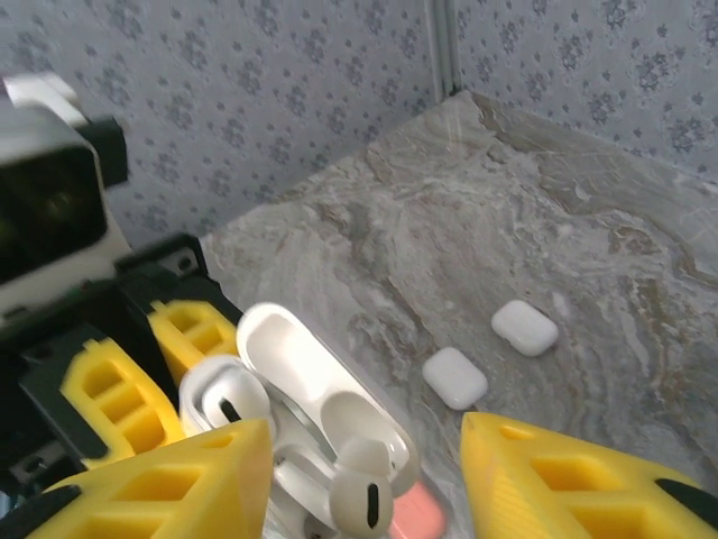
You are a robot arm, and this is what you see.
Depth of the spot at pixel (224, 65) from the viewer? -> 62.6 cm.
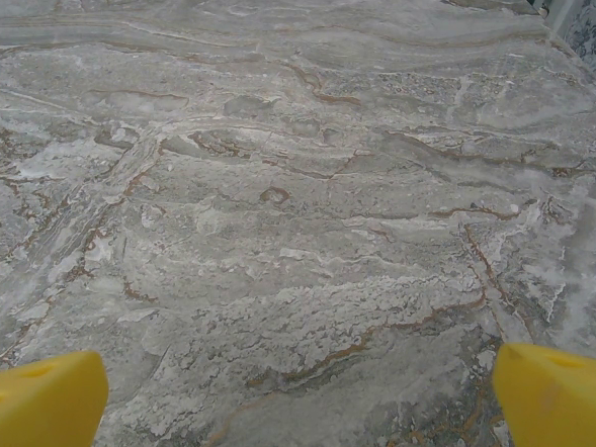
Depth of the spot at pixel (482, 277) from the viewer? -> 17.8 cm.
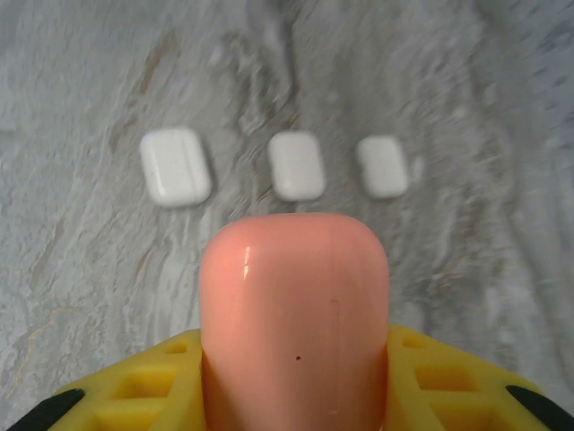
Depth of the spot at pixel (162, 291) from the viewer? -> 24.3 cm.
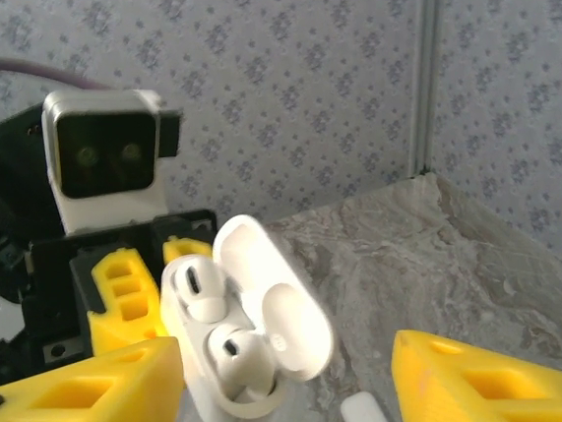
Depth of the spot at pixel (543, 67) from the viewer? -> 55.4 cm.
